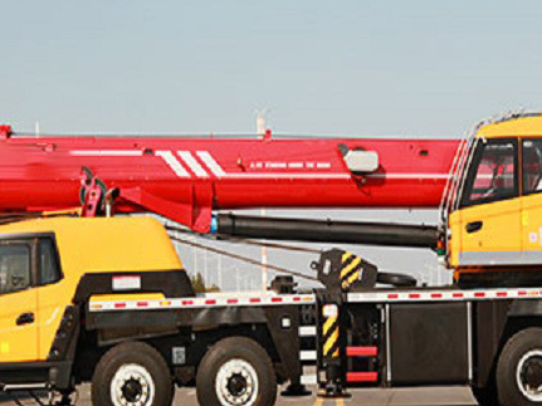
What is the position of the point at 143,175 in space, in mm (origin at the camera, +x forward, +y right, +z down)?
(19846, -1899, -413)

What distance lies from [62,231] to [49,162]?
138 centimetres

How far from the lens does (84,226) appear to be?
1904 centimetres

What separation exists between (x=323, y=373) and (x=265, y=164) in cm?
344

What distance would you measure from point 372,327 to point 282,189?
2721 millimetres

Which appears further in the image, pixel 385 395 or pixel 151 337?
pixel 385 395

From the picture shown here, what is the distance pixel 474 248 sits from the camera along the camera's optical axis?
18.8 m

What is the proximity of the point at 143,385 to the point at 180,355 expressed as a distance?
2.37 feet

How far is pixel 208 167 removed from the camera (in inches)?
789

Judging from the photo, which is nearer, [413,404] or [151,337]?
[151,337]

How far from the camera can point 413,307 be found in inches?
741

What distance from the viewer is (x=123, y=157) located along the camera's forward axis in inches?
783

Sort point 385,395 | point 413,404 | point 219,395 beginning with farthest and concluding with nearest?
point 385,395 > point 413,404 > point 219,395

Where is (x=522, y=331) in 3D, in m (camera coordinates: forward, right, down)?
(18.72, 3.57, 1.82)

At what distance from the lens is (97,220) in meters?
19.1

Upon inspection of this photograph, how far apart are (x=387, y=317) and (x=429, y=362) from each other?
2.84ft

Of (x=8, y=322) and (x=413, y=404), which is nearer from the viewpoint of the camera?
(x=8, y=322)

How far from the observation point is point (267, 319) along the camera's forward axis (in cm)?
1858

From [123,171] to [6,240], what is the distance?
2081 mm

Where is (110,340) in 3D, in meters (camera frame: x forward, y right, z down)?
(18.71, -2.27, 1.94)

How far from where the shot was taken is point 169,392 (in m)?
18.2

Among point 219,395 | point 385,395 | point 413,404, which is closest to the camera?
point 219,395

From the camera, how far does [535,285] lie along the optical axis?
1888cm
